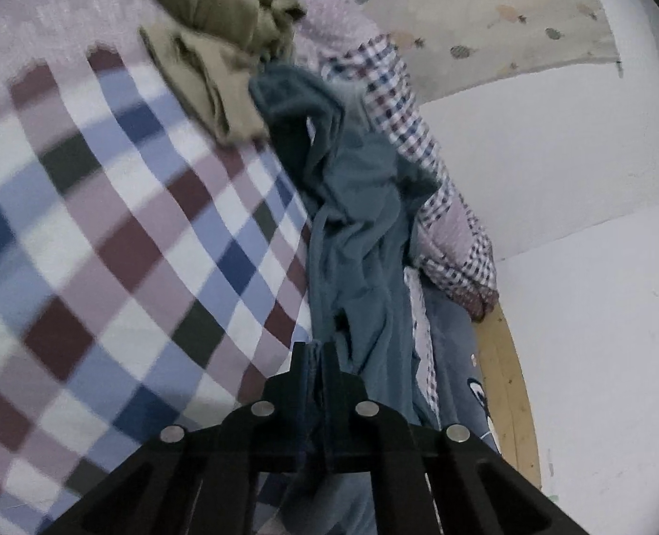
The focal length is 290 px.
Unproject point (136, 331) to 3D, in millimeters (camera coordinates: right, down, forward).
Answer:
(-78, 26, 98)

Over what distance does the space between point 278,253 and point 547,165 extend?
169.4cm

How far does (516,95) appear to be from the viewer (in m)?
1.02

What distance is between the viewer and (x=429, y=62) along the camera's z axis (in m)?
1.01

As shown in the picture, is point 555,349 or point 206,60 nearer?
point 206,60

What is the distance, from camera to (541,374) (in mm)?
1025

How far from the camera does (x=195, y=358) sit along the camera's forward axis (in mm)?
121

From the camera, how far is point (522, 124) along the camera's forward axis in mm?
1108

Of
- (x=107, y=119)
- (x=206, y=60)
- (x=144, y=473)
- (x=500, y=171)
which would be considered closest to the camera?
(x=144, y=473)

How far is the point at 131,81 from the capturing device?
0.11 m

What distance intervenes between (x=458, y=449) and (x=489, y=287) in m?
1.32

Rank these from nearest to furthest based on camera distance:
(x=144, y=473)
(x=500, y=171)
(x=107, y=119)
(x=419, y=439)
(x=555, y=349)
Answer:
(x=144, y=473) → (x=419, y=439) → (x=107, y=119) → (x=555, y=349) → (x=500, y=171)

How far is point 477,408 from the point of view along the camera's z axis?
0.81m

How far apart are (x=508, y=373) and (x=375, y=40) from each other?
1391 millimetres

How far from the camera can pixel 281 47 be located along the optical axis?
0.30 meters

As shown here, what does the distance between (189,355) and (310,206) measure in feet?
0.63

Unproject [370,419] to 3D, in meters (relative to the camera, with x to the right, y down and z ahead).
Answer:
(0.012, 0.043, 0.075)

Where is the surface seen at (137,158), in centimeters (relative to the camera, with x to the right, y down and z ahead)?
(-9.1, -5.3, 11.1)

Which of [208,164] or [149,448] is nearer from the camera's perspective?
[149,448]

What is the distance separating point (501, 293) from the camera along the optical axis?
4.878ft

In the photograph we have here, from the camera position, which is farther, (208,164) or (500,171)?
(500,171)

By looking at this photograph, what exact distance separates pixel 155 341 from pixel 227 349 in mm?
43

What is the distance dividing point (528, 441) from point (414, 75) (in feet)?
5.30
